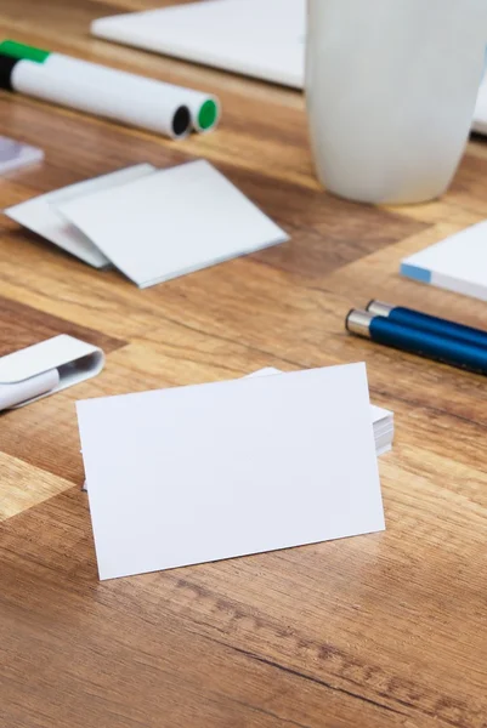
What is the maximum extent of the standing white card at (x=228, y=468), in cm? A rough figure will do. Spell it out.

Nine centimetres.

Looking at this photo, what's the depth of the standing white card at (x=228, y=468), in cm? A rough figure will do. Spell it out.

Sixty-one centimetres.

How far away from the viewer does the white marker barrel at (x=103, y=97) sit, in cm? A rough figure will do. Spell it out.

Ninety-five centimetres.

